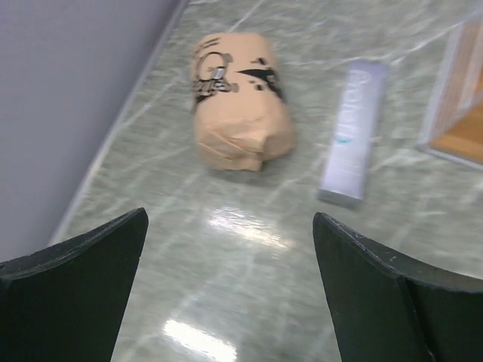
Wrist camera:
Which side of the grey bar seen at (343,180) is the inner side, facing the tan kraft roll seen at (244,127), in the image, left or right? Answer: Left
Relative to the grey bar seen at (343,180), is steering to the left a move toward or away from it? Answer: Away from
